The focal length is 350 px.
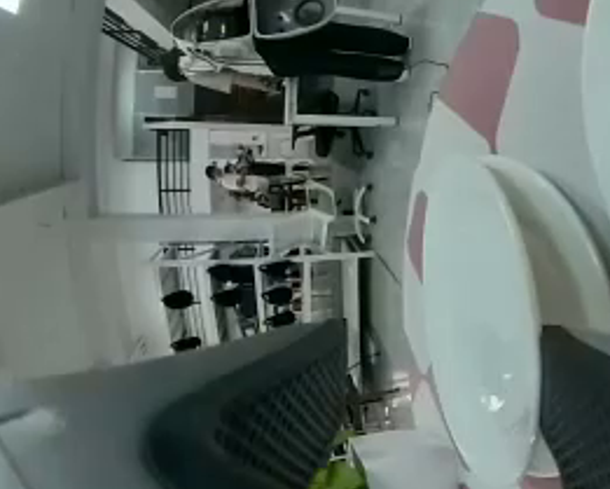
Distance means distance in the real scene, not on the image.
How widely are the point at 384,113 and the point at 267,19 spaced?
124.2cm

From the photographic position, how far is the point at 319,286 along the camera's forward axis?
3746 mm

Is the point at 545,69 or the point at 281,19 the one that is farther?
the point at 281,19

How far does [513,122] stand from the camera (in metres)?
0.13

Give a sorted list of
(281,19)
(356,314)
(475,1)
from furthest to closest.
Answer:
(356,314)
(281,19)
(475,1)

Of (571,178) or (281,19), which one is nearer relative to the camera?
(571,178)

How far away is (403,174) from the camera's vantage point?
2.22 m

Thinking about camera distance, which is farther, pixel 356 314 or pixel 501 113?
pixel 356 314

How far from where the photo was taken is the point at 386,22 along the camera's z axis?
6.685ft

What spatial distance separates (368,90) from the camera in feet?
9.71

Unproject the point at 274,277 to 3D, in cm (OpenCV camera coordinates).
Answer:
(-26.3, 28.3, 325.9)

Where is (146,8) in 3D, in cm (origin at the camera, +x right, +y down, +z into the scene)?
(-226.3, -281.3, 407.4)

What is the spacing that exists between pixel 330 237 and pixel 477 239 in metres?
3.26

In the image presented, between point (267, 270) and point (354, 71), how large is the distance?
1.86m

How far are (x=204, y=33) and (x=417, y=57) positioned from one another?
3.945 ft

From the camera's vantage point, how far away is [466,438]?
177mm

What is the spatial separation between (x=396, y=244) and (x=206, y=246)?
196.3 centimetres

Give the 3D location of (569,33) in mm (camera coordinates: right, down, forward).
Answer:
(89, -73, 85)

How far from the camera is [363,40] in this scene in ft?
6.12

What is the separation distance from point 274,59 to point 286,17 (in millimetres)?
254

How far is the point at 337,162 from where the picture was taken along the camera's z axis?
12.036 ft

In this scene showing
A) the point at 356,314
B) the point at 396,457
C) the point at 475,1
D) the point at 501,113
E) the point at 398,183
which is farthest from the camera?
the point at 356,314

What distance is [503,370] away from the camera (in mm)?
145
